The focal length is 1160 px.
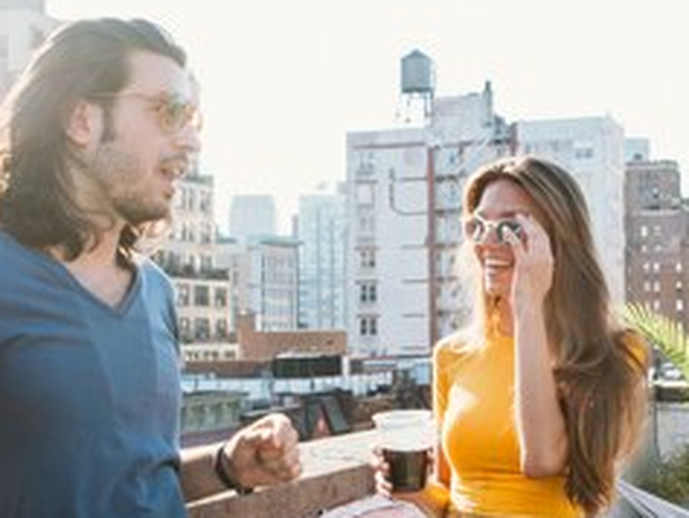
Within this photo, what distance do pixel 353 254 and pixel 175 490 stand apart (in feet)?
225

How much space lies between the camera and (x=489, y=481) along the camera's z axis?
7.73 ft

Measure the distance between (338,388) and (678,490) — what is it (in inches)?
1671

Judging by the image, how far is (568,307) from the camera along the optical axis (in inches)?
92.7

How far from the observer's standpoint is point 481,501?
7.69ft

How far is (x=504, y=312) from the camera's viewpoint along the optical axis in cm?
248

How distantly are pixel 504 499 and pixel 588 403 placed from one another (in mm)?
264

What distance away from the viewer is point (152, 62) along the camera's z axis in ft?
6.32

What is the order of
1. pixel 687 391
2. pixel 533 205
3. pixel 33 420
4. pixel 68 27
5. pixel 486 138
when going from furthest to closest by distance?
pixel 486 138, pixel 687 391, pixel 533 205, pixel 68 27, pixel 33 420

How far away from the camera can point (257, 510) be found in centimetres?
276

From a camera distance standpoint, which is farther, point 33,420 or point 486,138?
point 486,138

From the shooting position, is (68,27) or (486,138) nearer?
(68,27)

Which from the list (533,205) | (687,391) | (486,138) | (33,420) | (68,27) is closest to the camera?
(33,420)

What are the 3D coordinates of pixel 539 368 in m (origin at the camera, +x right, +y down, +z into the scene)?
(0.38, 0.21, 2.24)

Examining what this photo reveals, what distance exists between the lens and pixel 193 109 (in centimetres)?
197

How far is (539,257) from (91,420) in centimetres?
99

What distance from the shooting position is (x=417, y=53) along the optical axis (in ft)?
220

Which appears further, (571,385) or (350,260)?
(350,260)

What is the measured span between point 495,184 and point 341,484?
121 cm

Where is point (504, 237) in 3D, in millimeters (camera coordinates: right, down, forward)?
(327, -44, 2356)

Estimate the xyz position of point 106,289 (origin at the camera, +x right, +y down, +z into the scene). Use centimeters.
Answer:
(-36, 5, 184)

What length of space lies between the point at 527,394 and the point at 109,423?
2.89ft

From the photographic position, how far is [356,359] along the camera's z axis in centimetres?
6446
